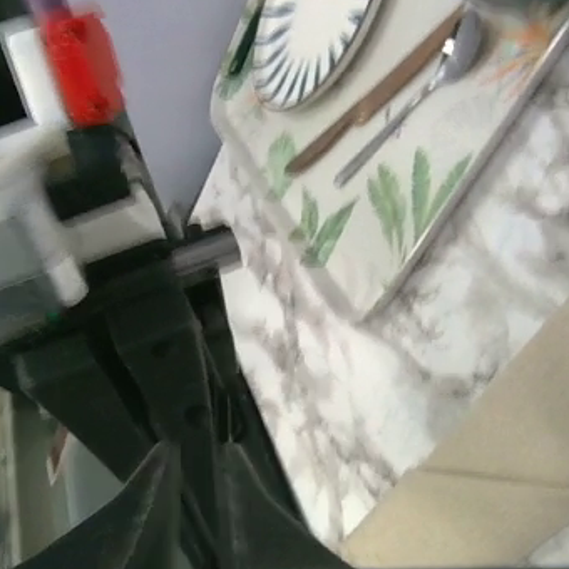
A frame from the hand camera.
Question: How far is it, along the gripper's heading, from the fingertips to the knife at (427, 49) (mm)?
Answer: 401

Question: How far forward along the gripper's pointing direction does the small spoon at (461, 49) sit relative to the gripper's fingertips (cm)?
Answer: 36.3

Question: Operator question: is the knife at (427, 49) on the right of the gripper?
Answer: yep

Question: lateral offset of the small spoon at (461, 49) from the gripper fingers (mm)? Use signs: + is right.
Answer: 167

